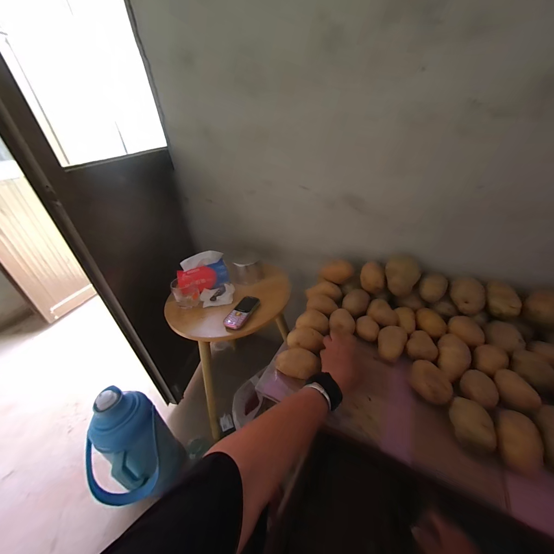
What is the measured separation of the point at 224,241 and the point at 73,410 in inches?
38.30

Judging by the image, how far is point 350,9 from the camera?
1.570 feet

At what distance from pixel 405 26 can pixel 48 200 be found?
0.812 meters

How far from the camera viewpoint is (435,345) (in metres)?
0.509

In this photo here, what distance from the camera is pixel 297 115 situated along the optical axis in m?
0.656

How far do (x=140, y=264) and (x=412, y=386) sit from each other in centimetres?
88.0

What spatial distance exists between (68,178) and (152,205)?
29.2 centimetres

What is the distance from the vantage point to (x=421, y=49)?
45.8cm

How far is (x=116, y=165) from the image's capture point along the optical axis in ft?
2.245

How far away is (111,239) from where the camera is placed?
28.97 inches

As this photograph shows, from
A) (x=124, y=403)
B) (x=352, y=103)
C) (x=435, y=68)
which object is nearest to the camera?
(x=435, y=68)

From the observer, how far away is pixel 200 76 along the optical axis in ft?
2.347

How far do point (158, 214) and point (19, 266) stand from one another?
3.626 feet

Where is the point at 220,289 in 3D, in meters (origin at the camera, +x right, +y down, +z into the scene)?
(-0.172, 0.039, 0.738)

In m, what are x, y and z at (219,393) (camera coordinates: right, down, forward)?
(-0.273, 0.552, 1.145)

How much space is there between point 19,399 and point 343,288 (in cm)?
153.8

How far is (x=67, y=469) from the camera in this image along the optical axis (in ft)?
2.764

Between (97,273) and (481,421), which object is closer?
(481,421)

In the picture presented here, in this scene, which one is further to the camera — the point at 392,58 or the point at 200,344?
the point at 200,344

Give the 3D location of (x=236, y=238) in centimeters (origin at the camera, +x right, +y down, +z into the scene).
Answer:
(-16.2, -15.2, 96.1)

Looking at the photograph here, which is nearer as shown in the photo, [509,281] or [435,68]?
[435,68]

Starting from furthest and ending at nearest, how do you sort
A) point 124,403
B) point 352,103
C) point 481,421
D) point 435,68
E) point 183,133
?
point 183,133
point 124,403
point 352,103
point 435,68
point 481,421

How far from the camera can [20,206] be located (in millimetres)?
1333
